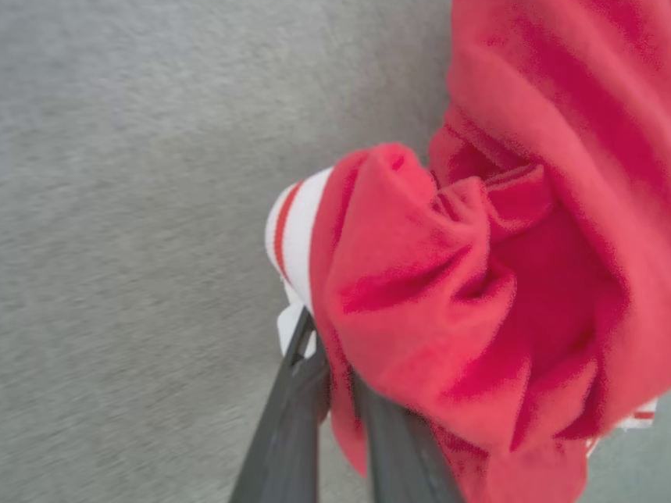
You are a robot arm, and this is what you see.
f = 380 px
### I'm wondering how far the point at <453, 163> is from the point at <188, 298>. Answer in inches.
4in

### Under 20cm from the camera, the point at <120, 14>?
yes

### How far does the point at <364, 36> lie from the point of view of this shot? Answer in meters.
0.15m

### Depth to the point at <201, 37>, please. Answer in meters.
0.13m

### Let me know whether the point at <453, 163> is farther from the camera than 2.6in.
yes

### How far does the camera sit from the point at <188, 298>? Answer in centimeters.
13cm

